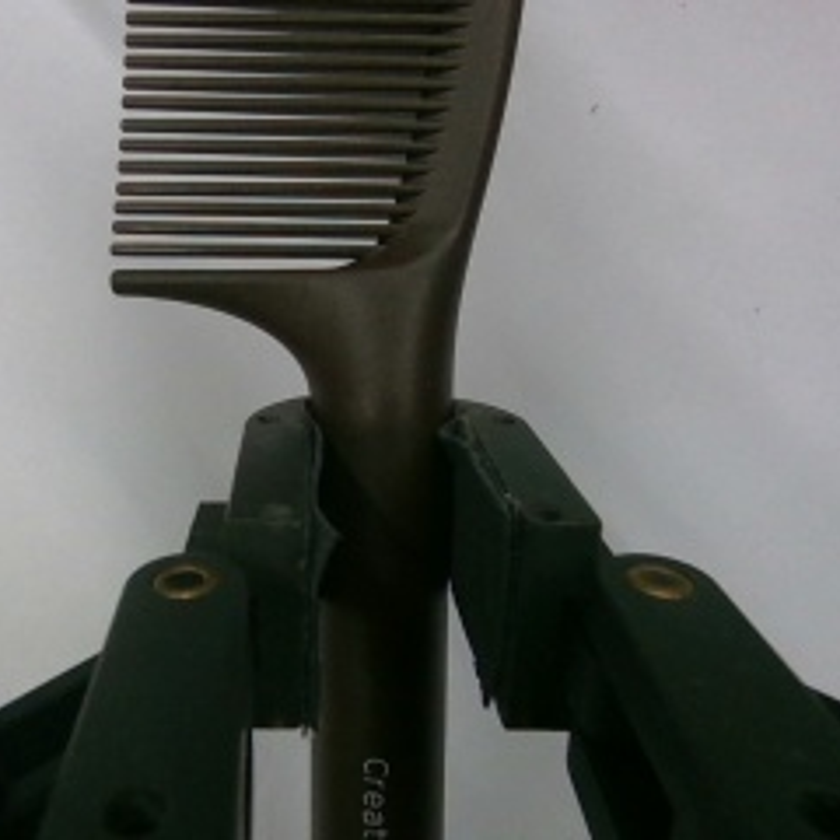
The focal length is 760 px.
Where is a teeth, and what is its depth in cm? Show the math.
Location: (285, 96)
Endpoints: (124, 129), (439, 129)
Apparent size = 439 - 124 = 315 px
True size ≈ 3.3 cm
Depth = focal length · true size / apparent size = 760 · 3.3 / 315 = 8.0 cm
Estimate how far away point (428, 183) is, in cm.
7.9
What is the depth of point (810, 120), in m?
0.195
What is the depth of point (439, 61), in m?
0.077
